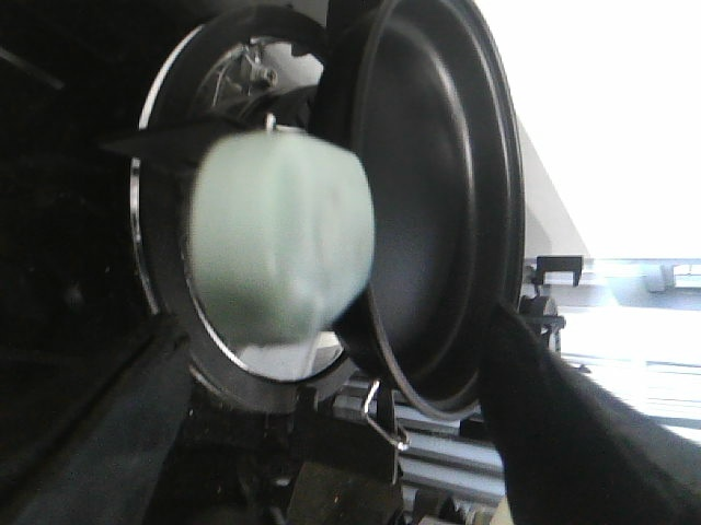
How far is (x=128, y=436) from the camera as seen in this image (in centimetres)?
8.4

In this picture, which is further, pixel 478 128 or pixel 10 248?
pixel 478 128

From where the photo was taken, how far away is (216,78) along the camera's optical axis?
19.7 centimetres

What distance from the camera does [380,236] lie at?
22.5 cm

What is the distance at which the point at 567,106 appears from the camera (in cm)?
62.6

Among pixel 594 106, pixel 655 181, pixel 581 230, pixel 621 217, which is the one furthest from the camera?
pixel 581 230

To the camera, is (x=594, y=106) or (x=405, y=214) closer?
(x=405, y=214)

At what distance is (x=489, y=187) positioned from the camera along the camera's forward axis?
0.280m

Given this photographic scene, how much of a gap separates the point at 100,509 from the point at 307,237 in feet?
0.164

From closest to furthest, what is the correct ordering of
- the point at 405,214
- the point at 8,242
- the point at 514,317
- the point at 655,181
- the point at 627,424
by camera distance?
1. the point at 627,424
2. the point at 514,317
3. the point at 8,242
4. the point at 405,214
5. the point at 655,181

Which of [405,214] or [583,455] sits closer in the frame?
[583,455]

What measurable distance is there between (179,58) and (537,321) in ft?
1.539

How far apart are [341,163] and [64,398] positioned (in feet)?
0.175

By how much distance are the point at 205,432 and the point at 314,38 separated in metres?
0.179

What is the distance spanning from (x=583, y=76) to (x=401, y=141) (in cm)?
41.1

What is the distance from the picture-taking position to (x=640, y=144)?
68.6 centimetres

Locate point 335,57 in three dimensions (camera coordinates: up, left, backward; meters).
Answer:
(0.055, 0.005, -0.163)

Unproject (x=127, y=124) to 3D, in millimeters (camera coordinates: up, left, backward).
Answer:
(38, 75, -181)

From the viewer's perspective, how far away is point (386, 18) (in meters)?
0.157

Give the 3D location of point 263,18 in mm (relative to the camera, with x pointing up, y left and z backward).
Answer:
(91, 36, -222)

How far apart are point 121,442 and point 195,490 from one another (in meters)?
0.141

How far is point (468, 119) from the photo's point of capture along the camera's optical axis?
0.268m

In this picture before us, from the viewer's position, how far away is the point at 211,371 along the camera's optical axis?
0.200 metres
